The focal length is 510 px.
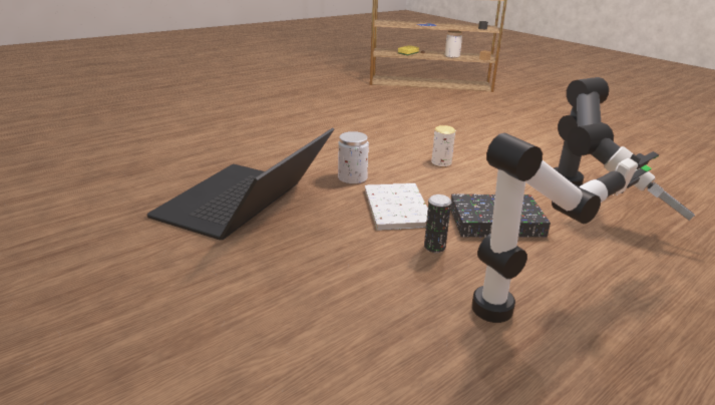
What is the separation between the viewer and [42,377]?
86.6 cm

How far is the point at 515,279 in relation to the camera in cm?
112.2

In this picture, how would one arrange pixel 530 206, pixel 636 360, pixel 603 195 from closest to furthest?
pixel 636 360 < pixel 603 195 < pixel 530 206

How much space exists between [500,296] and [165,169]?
108.5 centimetres

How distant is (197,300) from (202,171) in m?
0.62

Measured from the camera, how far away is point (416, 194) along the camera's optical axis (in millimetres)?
1426

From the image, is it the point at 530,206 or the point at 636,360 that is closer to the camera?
the point at 636,360

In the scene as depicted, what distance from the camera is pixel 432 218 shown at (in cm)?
116.1

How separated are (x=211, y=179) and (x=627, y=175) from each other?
3.576 feet

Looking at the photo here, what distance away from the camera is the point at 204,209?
52.79 inches

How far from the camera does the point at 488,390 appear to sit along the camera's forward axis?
0.85 meters

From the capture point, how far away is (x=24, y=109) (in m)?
2.02

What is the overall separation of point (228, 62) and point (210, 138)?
1.13m

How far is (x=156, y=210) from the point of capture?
1333 mm

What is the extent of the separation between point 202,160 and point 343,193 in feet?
1.65

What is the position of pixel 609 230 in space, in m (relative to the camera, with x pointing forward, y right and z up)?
(1.314, 0.661, -0.072)

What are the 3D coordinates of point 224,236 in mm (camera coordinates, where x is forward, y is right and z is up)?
(1223, -318, -80)

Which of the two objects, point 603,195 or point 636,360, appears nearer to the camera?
point 636,360

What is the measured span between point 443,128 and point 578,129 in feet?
1.44

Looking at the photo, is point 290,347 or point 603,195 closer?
point 290,347

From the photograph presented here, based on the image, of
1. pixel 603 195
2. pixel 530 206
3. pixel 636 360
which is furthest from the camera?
pixel 530 206

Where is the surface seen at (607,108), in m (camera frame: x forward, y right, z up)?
(2.230, 1.120, 0.421)

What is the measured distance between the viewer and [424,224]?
1304mm
